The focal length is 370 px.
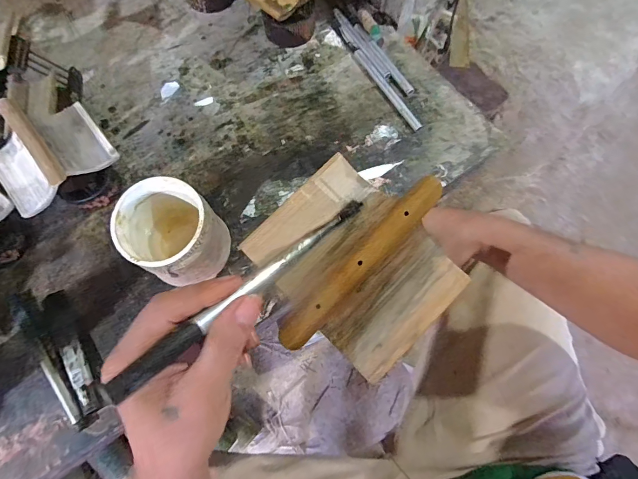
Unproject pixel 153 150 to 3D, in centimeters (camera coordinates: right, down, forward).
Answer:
(-24.0, -12.9, 53.7)

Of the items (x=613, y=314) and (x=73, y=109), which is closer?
(x=613, y=314)

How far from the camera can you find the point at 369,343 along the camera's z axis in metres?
0.291

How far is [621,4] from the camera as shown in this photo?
87.3 centimetres

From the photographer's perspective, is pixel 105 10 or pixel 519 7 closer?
pixel 105 10

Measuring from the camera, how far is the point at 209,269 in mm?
442

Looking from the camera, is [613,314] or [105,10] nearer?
[613,314]

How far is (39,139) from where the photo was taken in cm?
40.9

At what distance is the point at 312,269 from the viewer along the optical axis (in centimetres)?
28.8

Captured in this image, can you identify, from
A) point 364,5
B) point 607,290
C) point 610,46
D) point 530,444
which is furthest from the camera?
point 610,46

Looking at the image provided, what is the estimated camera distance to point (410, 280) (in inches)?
11.73

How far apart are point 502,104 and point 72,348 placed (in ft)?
3.029

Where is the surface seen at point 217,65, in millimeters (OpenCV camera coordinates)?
(-159, -271, 577)

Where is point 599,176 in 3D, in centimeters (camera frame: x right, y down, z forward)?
(69.3, -15.5, 91.4)

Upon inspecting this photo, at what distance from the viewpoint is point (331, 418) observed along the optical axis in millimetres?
914

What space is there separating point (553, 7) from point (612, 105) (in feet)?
0.901

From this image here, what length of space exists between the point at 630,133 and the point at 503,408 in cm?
83.4

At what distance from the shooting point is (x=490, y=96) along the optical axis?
0.812 m

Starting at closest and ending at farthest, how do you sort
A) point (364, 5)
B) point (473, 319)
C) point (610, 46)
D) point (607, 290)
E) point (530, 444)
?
point (607, 290) < point (530, 444) < point (473, 319) < point (364, 5) < point (610, 46)

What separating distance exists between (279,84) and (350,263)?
40.9 cm

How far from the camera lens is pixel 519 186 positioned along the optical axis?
926 mm

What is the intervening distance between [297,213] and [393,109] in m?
0.322

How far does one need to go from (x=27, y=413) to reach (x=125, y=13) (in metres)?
0.598
